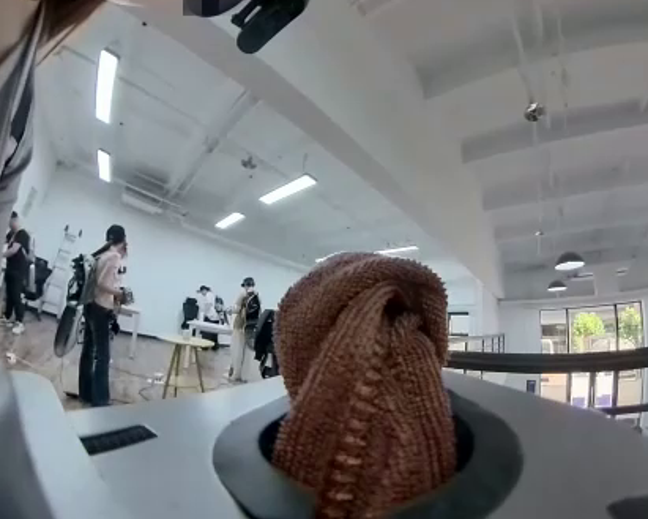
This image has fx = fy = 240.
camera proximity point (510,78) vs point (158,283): point (510,78)
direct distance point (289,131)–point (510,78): 307 cm
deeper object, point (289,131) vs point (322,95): point (289,131)
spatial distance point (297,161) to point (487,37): 338 cm
